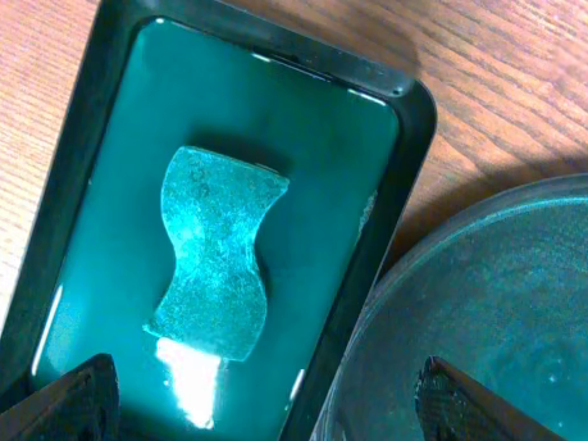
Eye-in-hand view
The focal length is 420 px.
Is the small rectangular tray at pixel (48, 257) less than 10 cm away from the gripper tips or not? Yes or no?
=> No.
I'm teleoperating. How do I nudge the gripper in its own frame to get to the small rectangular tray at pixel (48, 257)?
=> Left by 12.9 cm, down by 4.8 cm and forward by 14.1 cm.
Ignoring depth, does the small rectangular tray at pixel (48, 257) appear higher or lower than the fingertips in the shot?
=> Higher.
